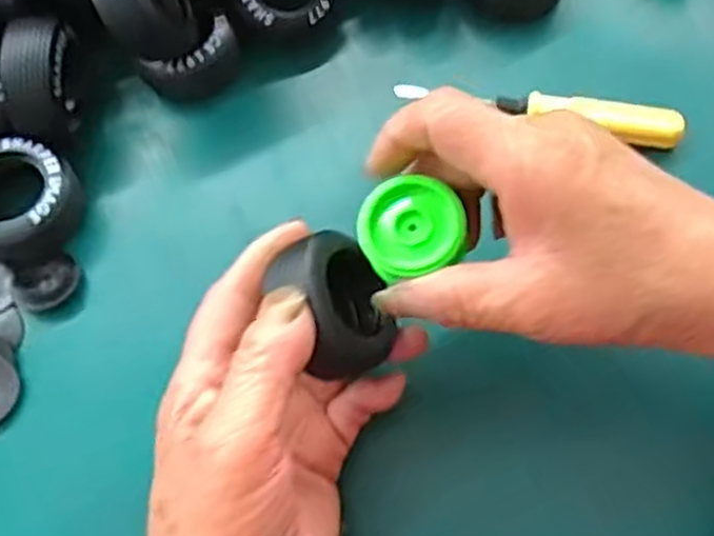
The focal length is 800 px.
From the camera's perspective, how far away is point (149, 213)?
0.36 m

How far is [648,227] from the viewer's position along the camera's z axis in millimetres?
222

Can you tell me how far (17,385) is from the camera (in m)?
0.33

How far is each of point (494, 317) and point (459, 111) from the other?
0.207 feet

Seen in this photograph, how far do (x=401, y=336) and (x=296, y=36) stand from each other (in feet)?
0.56

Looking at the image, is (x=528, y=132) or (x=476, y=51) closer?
(x=528, y=132)

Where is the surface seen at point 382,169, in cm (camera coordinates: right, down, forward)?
(0.9, -3.3, 26.3)

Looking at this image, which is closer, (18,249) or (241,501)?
(241,501)

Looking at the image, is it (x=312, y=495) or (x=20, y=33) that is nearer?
(x=312, y=495)

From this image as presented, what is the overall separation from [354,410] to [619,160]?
12.9 cm

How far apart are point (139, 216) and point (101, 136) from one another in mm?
46

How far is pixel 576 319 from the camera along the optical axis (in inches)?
9.06

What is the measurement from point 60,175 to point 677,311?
248mm

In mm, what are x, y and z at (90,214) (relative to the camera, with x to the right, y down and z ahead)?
(-114, -23, 356)

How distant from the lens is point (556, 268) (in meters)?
0.23

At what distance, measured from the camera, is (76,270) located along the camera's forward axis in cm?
34.6

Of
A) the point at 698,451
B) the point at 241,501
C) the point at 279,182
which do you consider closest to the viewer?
the point at 241,501

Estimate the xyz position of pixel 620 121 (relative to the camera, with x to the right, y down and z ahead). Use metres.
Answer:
(0.114, -0.063, 0.335)

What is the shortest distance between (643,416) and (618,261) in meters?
0.14

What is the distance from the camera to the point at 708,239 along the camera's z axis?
0.737ft

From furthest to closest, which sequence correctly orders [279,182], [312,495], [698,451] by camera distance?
[279,182]
[698,451]
[312,495]

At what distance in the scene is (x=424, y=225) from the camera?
0.850ft

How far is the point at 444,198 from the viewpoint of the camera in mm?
256
